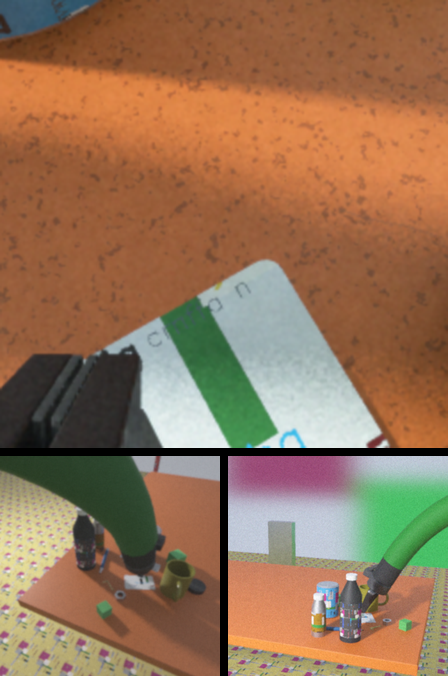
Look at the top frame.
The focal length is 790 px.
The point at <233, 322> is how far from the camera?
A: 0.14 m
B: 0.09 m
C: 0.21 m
A: 0.14 m
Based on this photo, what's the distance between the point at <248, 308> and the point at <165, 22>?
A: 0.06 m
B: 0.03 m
A: 0.06 m
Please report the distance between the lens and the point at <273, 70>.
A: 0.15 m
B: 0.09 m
A: 0.15 m
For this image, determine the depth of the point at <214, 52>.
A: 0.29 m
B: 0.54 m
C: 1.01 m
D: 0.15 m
D: 0.15 m
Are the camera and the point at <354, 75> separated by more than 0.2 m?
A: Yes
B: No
B: No
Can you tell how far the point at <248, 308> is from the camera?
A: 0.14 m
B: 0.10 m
A: 0.14 m
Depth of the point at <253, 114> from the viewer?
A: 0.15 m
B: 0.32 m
A: 0.15 m
